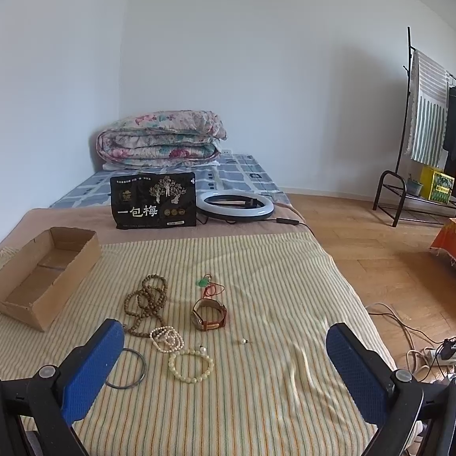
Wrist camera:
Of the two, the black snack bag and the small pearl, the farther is the black snack bag.
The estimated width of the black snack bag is 15 cm.
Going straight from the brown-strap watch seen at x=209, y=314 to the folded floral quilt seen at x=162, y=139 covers 115 cm.
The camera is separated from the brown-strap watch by 40 cm.
